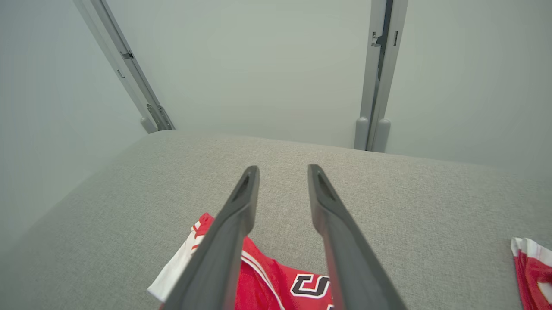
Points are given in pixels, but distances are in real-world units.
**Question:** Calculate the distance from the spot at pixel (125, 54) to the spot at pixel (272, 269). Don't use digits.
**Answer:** One hundred ten centimetres.

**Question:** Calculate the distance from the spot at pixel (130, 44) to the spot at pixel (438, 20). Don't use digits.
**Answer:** One hundred eleven centimetres.

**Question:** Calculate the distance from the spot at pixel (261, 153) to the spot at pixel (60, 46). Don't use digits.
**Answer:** Eighty-three centimetres.

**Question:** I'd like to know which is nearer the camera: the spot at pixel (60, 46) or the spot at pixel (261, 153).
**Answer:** The spot at pixel (261, 153).

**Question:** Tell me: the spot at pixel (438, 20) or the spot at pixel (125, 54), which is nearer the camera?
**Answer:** The spot at pixel (438, 20).

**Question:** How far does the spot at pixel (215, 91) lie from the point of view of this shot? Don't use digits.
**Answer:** Ninety centimetres.

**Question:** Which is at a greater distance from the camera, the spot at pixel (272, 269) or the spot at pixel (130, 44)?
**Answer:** The spot at pixel (130, 44).

